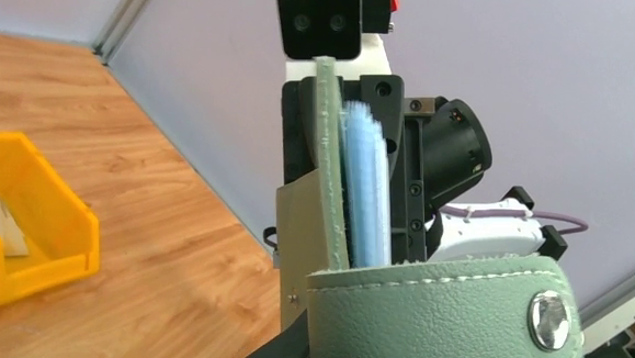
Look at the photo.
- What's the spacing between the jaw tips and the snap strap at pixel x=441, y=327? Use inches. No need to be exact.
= 3
